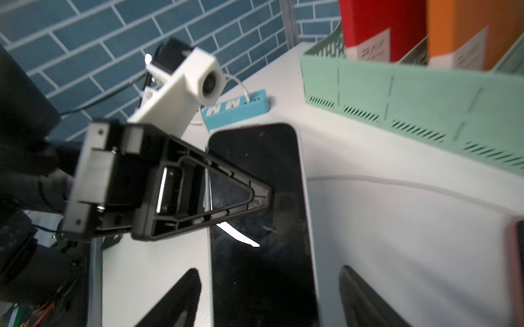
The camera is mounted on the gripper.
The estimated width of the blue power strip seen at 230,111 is 5.4 centimeters.
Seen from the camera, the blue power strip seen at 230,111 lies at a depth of 41.6 centimeters.
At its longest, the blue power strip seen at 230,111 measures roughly 15.3 centimeters.
